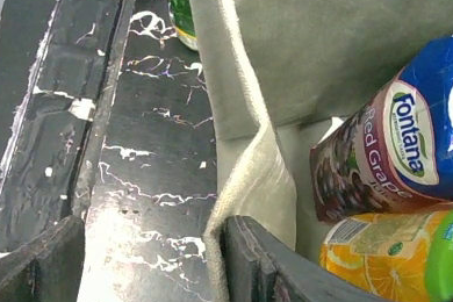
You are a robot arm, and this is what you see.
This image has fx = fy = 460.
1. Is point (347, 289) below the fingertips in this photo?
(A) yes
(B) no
(A) yes
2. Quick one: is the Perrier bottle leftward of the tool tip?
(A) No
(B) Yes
(A) No
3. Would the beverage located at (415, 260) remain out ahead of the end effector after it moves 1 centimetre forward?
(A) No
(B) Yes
(B) Yes
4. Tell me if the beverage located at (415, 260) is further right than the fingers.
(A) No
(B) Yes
(B) Yes
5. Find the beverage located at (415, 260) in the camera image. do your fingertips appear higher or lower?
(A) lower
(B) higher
(B) higher
